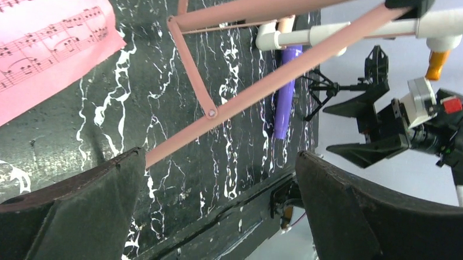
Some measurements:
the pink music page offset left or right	15.2 cm to the left.
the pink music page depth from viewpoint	22.2 cm.
